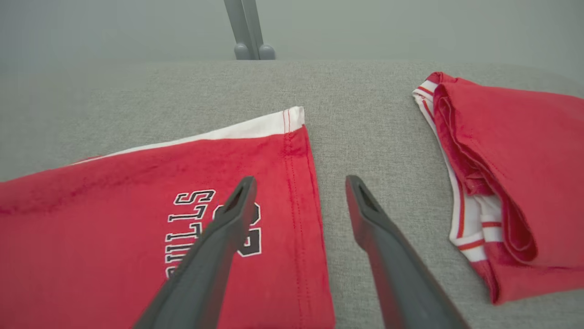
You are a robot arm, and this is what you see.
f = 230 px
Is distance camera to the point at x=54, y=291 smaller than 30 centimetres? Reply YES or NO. YES
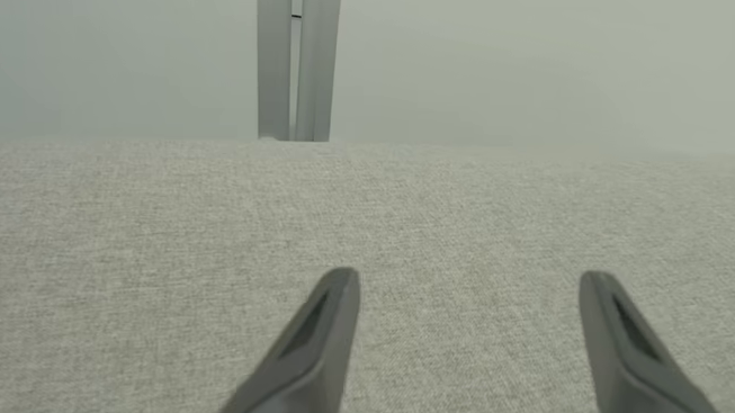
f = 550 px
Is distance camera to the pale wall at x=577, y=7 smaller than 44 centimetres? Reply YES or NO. NO
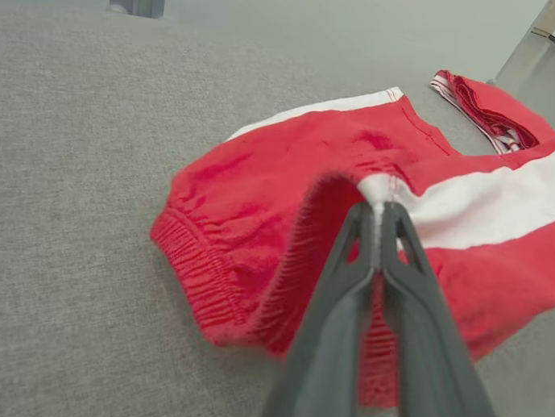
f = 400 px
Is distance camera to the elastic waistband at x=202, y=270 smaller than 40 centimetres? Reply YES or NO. YES
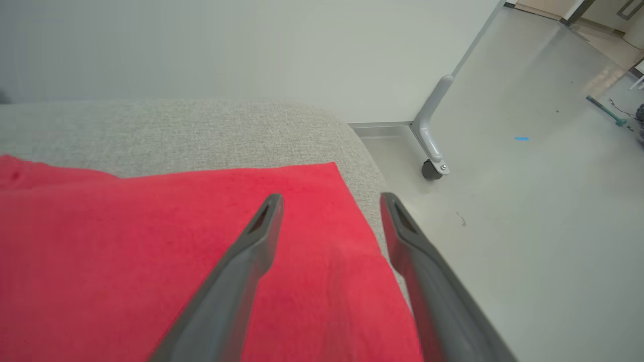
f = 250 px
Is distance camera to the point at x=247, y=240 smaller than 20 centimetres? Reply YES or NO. YES
